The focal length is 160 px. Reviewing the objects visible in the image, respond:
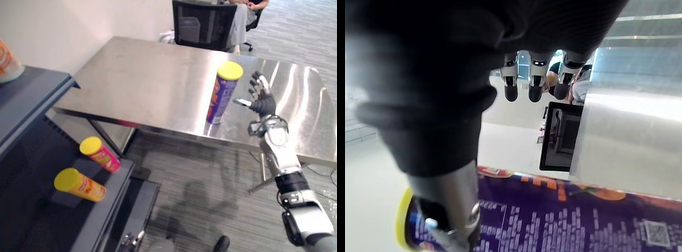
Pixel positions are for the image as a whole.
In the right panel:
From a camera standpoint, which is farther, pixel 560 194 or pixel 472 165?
pixel 560 194

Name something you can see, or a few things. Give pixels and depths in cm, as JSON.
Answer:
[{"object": "can", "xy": [569, 225], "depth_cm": 8.2}]

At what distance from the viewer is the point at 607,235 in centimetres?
7.9

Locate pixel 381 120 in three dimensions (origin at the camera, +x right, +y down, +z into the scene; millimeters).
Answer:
(-38, -2, 47)

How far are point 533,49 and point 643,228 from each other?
0.104 metres

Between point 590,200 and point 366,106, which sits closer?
point 366,106

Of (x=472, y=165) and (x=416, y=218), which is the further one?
(x=416, y=218)

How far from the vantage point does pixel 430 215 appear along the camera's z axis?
0.066 metres

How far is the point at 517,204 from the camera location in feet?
0.286

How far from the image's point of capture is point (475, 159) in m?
0.067

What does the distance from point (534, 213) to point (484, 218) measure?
0.088ft

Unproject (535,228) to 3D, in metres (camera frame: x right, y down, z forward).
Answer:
(0.011, 0.052, 0.081)

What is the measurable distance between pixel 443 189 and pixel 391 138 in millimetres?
26

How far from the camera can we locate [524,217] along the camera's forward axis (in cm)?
8.4

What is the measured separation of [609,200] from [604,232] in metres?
0.018

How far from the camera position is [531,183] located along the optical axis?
97 millimetres

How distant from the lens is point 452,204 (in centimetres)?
6.4

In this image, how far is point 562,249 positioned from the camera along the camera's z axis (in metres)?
0.078
